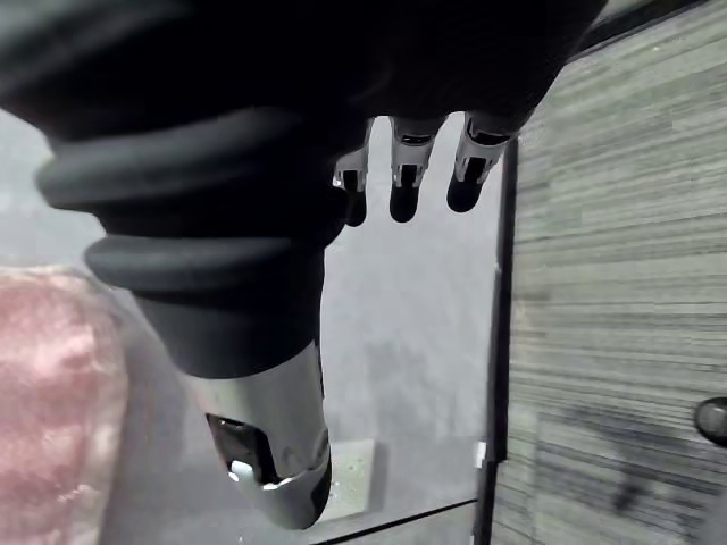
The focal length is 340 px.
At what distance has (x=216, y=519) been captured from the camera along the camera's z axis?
34.0 centimetres

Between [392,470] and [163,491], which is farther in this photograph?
[392,470]

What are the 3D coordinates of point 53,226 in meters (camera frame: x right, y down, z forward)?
(-0.240, -0.047, 0.273)

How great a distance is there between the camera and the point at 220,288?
56mm

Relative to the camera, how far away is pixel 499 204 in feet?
2.64

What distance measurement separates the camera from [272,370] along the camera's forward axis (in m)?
0.07

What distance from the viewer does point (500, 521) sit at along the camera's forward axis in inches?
25.14

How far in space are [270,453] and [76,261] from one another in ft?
0.98

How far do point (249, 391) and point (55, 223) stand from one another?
308mm

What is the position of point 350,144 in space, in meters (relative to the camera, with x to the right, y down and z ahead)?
(-0.001, -0.025, 0.061)

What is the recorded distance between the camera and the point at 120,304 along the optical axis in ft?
0.98

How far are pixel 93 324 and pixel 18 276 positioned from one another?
6.1cm

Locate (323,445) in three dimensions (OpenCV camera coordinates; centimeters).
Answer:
(-0.8, 4.2, 9.1)

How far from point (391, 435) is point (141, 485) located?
32.7 centimetres

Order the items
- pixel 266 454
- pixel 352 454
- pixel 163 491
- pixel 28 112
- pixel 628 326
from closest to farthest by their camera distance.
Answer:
pixel 28 112, pixel 266 454, pixel 163 491, pixel 352 454, pixel 628 326

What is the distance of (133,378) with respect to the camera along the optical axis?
11.89 inches

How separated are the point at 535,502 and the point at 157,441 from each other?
62.7cm

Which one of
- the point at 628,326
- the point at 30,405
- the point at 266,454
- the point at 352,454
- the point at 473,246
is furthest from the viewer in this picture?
the point at 473,246

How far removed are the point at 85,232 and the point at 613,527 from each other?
2.567 ft

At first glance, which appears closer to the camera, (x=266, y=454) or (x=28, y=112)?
(x=28, y=112)

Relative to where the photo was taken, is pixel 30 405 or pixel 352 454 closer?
pixel 30 405

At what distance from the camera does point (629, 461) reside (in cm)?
52.4

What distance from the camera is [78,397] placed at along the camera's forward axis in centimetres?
27.5
